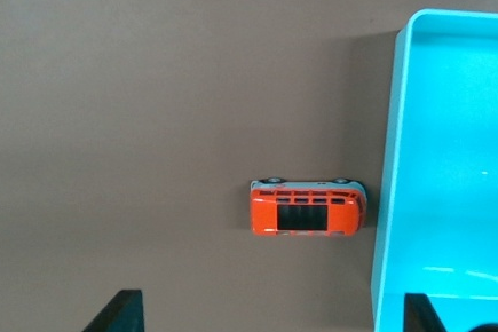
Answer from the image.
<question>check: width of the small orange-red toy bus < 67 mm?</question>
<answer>yes</answer>
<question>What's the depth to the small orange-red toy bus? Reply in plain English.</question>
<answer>The distance from the camera to the small orange-red toy bus is 435 mm.</answer>
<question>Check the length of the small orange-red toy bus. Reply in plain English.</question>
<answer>Measured along its longest side, the small orange-red toy bus is about 115 mm.</answer>
